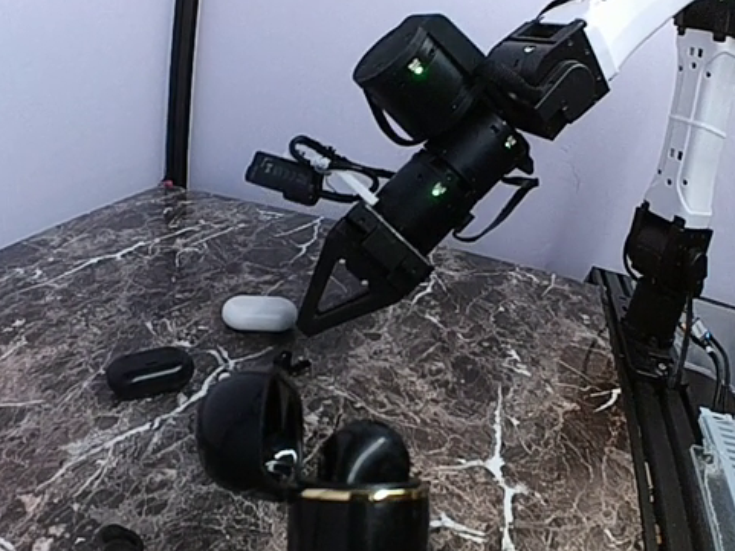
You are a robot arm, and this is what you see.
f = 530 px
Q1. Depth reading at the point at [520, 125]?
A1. 34.0 cm

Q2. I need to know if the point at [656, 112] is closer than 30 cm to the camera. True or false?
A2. False

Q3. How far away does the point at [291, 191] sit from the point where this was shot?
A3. 36.1 cm

